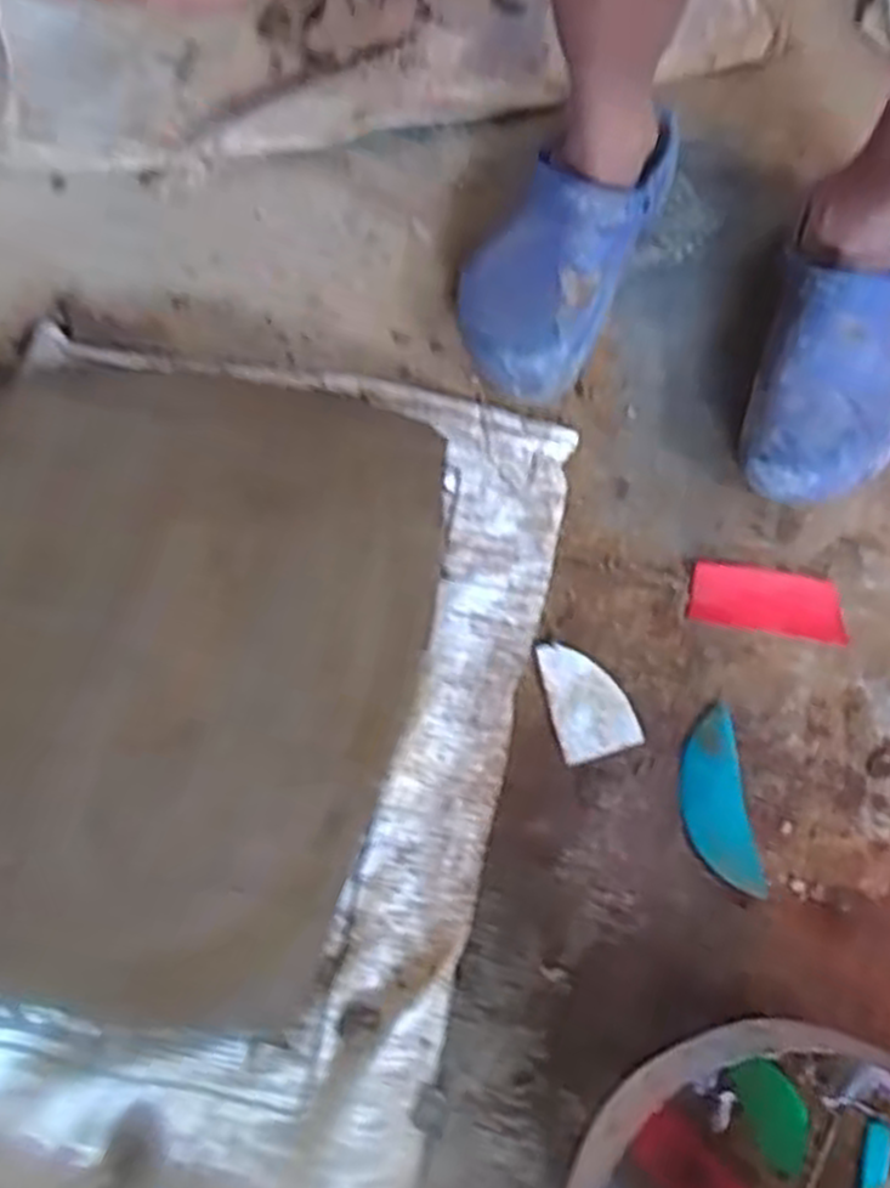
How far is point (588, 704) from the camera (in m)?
0.66
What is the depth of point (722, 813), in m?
0.63
